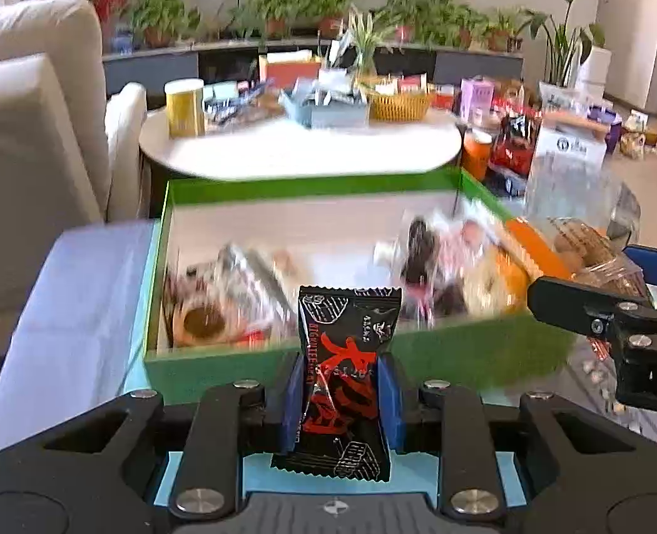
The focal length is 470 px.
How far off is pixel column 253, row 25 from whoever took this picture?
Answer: approx. 220 cm
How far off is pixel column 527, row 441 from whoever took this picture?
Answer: approx. 8 cm
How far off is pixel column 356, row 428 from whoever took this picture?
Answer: approx. 14 cm
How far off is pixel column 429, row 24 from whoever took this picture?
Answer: approx. 240 cm
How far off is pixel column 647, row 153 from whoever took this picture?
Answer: approx. 254 cm
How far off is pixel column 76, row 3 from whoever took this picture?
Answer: approx. 48 cm
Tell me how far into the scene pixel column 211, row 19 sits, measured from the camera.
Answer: approx. 219 cm
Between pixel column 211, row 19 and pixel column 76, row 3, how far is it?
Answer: approx. 198 cm
